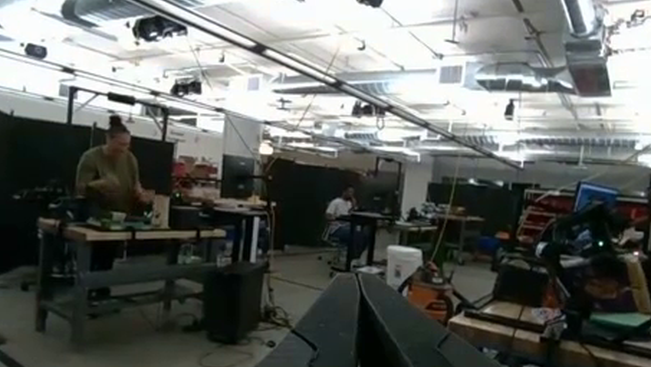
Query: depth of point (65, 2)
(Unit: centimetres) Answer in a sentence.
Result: Seen from the camera, point (65, 2) lies at a depth of 475 centimetres.
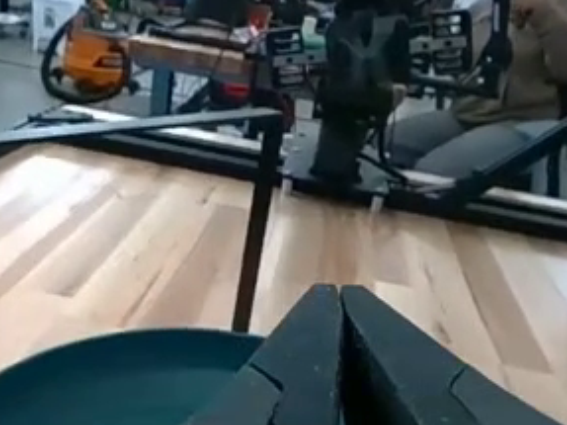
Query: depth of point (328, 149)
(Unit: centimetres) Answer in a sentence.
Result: Seen from the camera, point (328, 149) lies at a depth of 76 centimetres.
